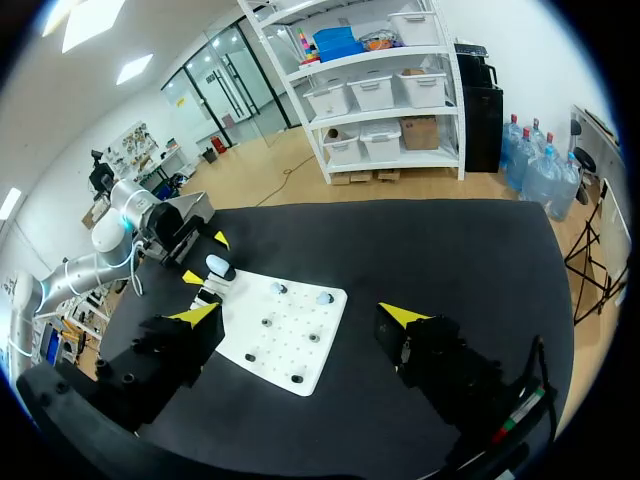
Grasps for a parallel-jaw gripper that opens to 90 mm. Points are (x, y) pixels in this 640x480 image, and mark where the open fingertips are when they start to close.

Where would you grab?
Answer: [[274, 298], [284, 280]]

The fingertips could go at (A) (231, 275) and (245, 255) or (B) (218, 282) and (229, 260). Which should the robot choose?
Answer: B

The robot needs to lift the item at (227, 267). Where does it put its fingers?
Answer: [[216, 281], [229, 260]]

